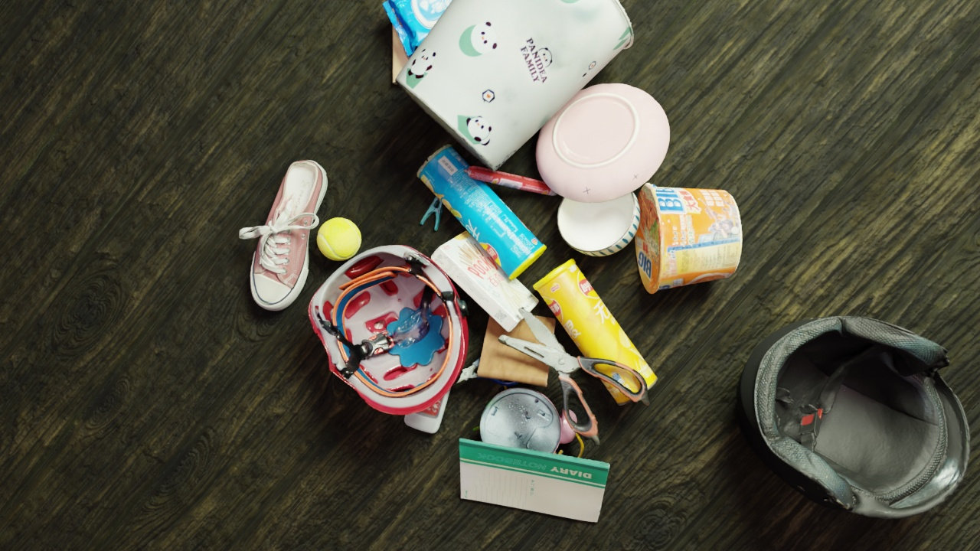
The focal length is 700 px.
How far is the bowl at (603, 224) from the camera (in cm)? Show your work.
Edges: (557, 223), (639, 223)
Physical size across the line of sight ≈ 11.7 cm
Size in the image = 639 − 557 = 82 px
Depth = focal length × physical size / size in the image = 700 × 11.7 / 82 = 99.9 cm
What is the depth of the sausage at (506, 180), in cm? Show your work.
Edges: (466, 170), (551, 190)
Physical size across the line of sight ≈ 12.8 cm
Size in the image = √((551 − 466)² + (190 − 170)²) = 87 px
Depth = focal length × physical size / size in the image = 700 × 12.8 / 87 = 103.0 cm
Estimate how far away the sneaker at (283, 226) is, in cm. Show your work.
Edges: (297, 160), (264, 309)
Physical size across the line of sight ≈ 23.1 cm
Size in the image = √((297 − 264)² + (309 − 160)²) = 153 px
Depth = focal length × physical size / size in the image = 700 × 23.1 / 153 = 105.7 cm
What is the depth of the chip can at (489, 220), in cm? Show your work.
Edges: (429, 156), (530, 265)
Physical size across the line of sight ≈ 21.9 cm
Size in the image = √((530 − 429)² + (265 − 156)²) = 149 px
Depth = focal length × physical size / size in the image = 700 × 21.9 / 149 = 102.9 cm
